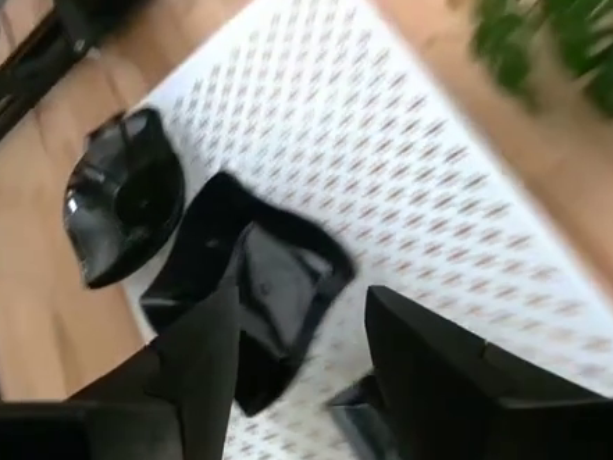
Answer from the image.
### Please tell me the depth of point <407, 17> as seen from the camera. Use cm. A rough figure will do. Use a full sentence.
In this image, the depth of point <407, 17> is roughly 37 cm.

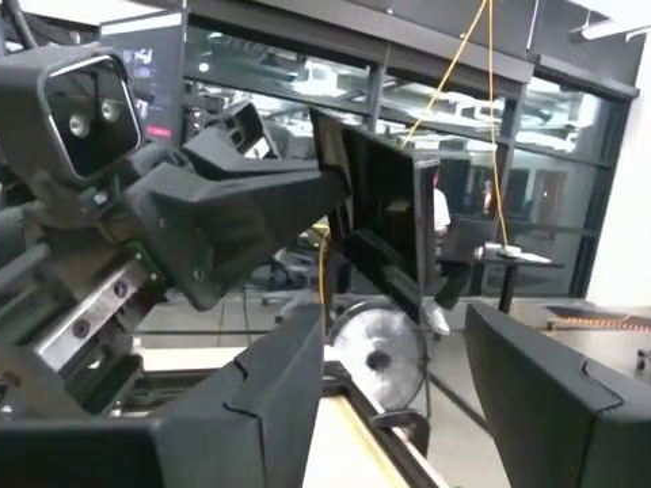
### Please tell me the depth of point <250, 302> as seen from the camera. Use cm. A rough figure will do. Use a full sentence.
In this image, the depth of point <250, 302> is roughly 354 cm.

